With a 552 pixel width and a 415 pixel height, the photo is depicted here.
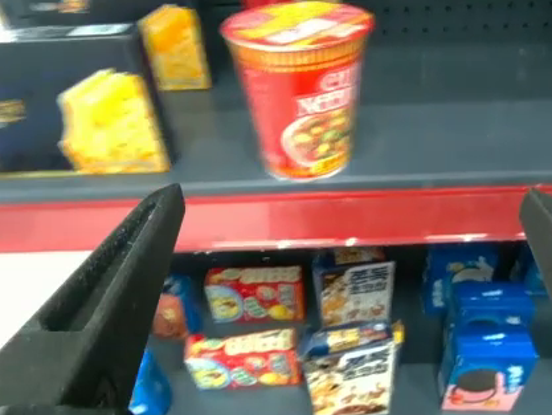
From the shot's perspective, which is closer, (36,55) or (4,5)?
(36,55)

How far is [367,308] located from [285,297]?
0.405ft

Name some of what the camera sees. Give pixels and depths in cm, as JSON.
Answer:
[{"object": "noodle cup", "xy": [297, 80], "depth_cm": 24.8}]

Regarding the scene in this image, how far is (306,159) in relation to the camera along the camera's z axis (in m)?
0.279

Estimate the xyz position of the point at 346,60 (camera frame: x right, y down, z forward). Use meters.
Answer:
(0.041, -0.085, 0.250)

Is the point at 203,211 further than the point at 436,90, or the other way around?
the point at 436,90

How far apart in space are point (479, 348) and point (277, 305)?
297 millimetres

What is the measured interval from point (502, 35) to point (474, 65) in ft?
0.316

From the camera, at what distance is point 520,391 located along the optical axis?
0.499 meters

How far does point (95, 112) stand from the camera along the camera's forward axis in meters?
0.301

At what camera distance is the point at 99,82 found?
29.1cm

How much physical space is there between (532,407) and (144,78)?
0.592m

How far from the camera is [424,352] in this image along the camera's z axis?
0.611 metres

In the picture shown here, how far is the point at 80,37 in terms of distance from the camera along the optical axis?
27.6 centimetres

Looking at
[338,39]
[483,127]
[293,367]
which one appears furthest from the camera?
[293,367]

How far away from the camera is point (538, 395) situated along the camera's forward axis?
21.06 inches

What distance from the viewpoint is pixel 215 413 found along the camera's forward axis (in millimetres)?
575

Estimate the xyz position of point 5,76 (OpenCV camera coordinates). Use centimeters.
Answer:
(-16.8, -8.2, 29.0)
